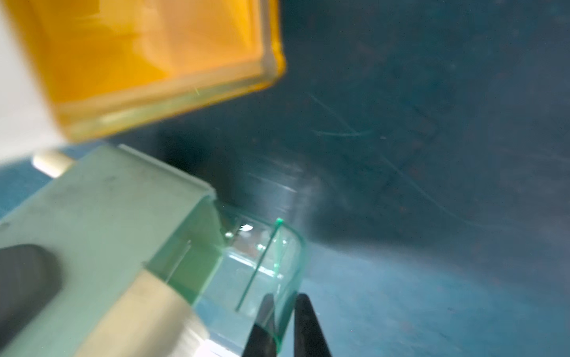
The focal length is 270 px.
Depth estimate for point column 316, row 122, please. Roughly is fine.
8 centimetres

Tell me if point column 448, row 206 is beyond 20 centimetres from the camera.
no

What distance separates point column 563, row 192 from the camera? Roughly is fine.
7 centimetres

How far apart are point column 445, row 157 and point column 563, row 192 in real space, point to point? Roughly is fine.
3 centimetres

